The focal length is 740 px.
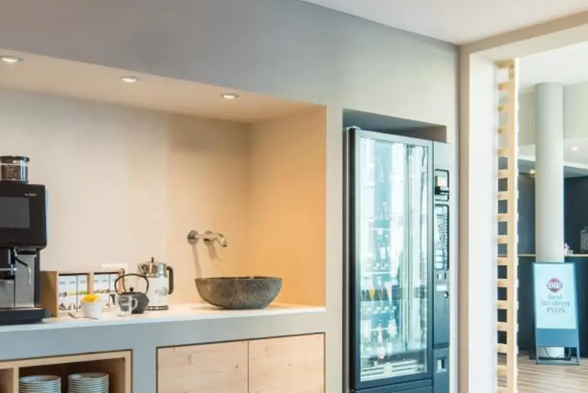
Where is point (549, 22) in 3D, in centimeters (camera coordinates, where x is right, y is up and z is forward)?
(146, 97, 440)

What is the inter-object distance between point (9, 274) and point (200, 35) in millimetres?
1410

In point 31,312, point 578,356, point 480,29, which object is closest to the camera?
point 31,312

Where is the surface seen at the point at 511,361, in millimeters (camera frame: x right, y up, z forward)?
(1424, -1090, 4767)

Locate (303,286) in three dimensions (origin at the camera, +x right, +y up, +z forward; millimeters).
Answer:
(48, -516, 4126)

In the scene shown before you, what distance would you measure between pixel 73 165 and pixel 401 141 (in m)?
1.87

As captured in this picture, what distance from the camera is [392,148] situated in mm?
4409

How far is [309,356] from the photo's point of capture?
154 inches

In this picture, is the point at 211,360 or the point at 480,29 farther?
the point at 480,29

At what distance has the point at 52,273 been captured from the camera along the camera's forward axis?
3.38m

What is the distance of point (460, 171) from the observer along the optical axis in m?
4.79

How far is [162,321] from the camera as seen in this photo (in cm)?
334

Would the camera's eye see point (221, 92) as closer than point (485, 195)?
Yes

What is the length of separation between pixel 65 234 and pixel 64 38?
1060 mm

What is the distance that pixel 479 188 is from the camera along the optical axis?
4.83 metres

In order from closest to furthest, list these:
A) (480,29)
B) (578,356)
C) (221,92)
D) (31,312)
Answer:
(31,312), (221,92), (480,29), (578,356)

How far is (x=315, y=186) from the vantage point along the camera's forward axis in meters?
4.11

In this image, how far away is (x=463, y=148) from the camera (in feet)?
15.8

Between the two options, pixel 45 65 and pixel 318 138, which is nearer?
pixel 45 65

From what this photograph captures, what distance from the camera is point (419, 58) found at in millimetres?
4622

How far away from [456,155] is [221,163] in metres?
1.52

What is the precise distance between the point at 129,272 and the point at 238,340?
0.72 m

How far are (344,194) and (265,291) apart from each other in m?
0.75
